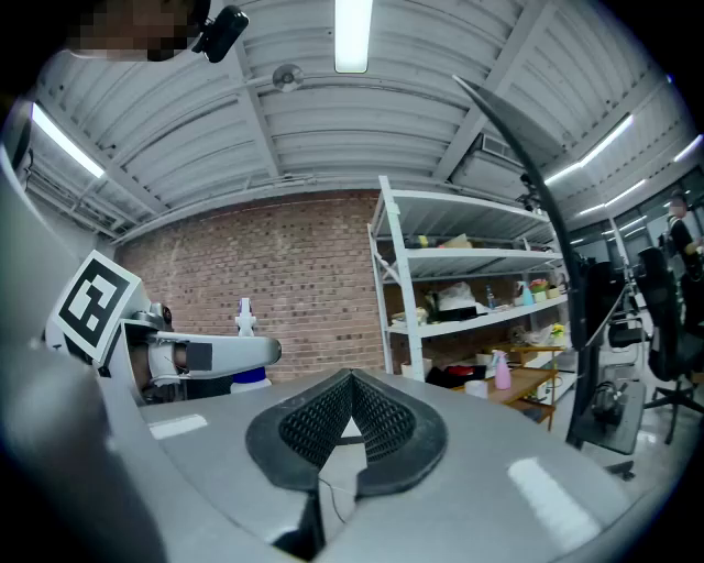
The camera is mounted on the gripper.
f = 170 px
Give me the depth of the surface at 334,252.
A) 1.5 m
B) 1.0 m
A

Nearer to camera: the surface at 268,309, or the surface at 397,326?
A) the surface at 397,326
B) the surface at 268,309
A

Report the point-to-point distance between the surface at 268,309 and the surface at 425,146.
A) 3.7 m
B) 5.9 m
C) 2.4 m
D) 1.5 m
C

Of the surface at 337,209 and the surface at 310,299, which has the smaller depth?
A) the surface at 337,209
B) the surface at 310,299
B

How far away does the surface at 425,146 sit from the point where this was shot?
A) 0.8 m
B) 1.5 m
B

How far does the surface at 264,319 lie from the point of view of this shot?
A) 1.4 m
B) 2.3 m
A

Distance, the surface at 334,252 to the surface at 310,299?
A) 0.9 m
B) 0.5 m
B

